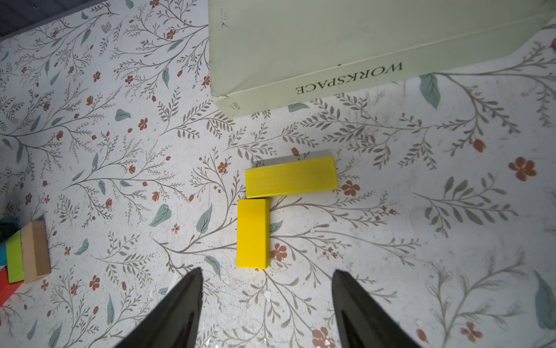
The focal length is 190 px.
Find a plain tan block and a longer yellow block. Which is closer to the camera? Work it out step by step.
Plain tan block: at (39, 249), depth ~ 27.2 cm
Longer yellow block: at (309, 175), depth ~ 18.5 cm
Comparison: 18.5 < 27.2
Closer: longer yellow block
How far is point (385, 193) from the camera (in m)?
0.177
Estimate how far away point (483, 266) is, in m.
0.151
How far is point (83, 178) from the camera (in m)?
0.286
